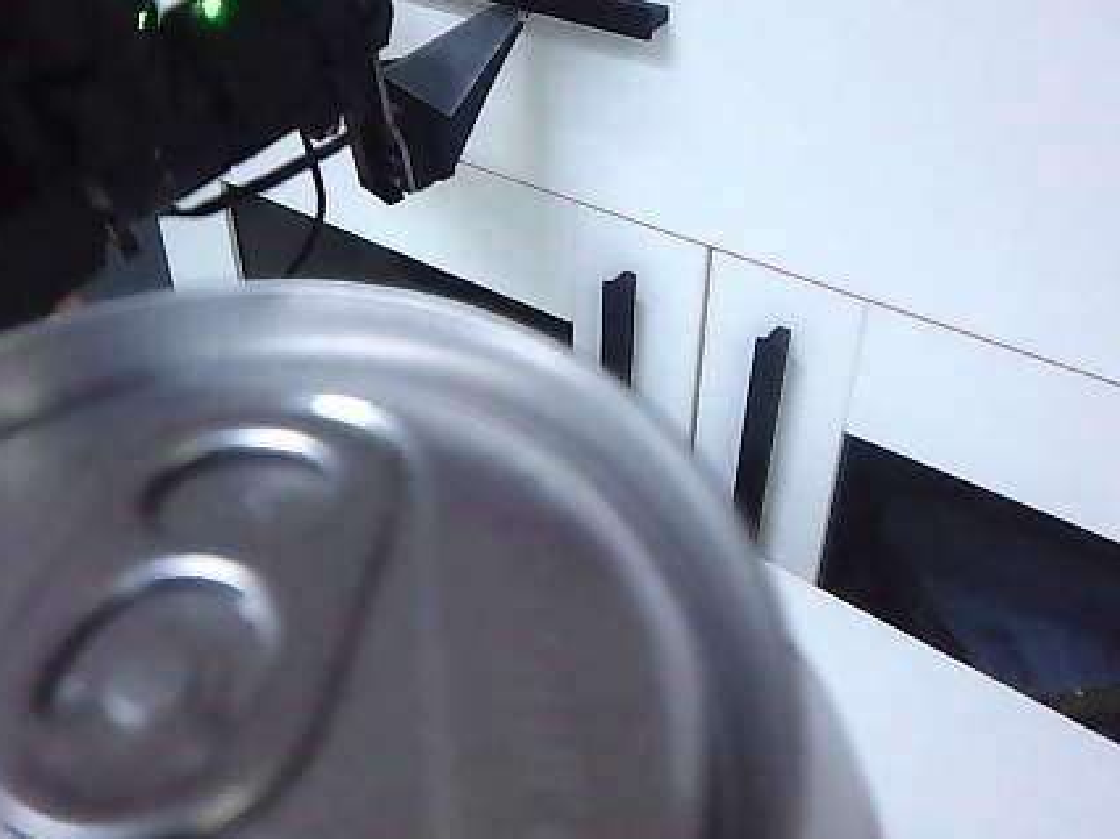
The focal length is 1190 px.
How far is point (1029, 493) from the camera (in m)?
0.479
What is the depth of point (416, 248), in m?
0.651
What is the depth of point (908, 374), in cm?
48.8
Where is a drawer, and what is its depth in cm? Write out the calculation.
Pixel: (779, 348)
Edge pixels: (698, 404), (841, 428)
Size in pixels = √((841 - 698)² + (428 - 404)²) = 145 px
Real size ≈ 6.9 cm
Depth = focal length · real size / size in pixels = 1190 · 6.9 / 145 = 56.6 cm
